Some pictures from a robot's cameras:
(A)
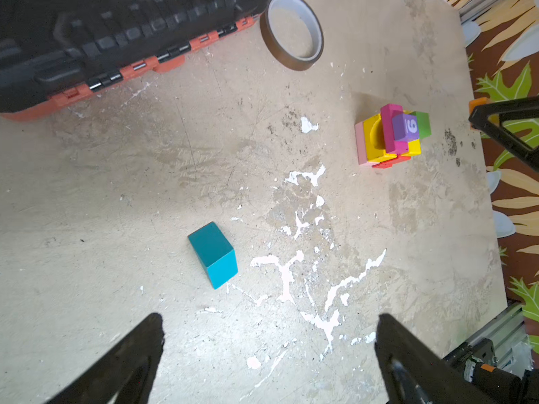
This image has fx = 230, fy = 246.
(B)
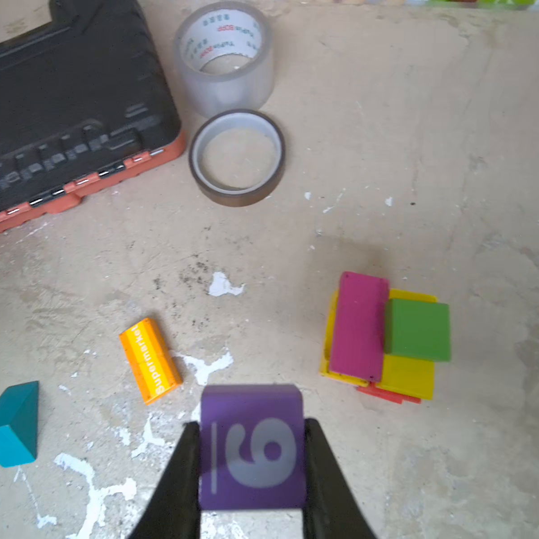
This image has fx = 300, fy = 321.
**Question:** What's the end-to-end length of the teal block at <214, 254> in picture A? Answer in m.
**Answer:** Maybe 0.057 metres.

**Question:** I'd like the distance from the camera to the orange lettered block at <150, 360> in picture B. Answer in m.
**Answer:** Roughly 0.241 metres.

